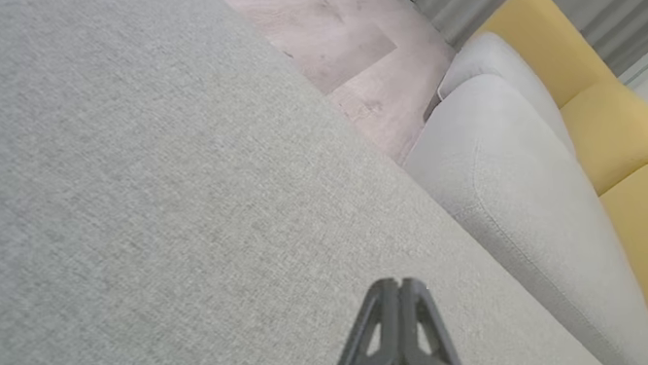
Prompt: What's the distance from my viewpoint to pixel <253, 6>? Round it. Don't use digits.
Response: one hundred forty-four centimetres

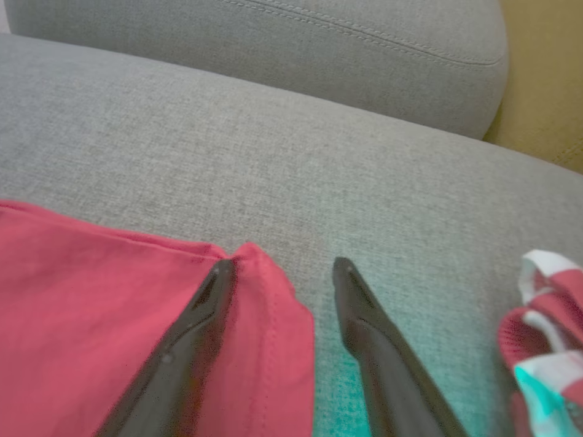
Prompt: What's the distance from my viewpoint to pixel <562, 125>? Round it. Don't use digits.
Response: thirty centimetres

